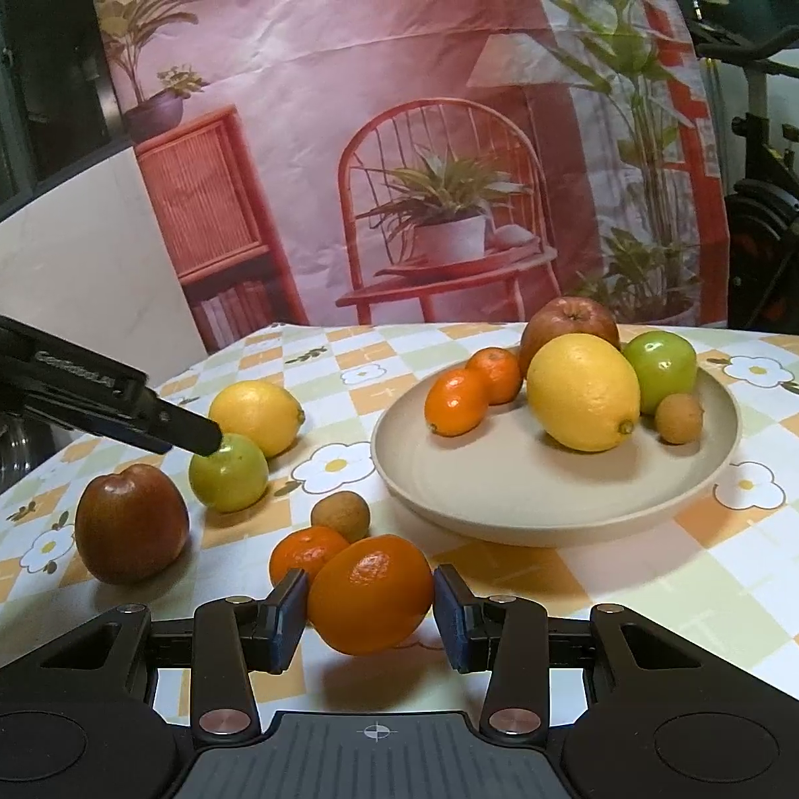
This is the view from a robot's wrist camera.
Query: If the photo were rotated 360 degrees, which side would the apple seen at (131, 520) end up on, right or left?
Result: left
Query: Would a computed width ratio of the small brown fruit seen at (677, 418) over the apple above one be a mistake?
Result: yes
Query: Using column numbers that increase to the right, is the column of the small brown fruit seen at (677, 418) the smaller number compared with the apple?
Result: no
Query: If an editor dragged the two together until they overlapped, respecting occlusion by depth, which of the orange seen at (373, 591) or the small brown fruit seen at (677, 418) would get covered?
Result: the small brown fruit
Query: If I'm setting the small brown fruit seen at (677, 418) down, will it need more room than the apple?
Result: no
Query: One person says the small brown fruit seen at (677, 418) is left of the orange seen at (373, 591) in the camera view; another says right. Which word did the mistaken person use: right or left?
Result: left
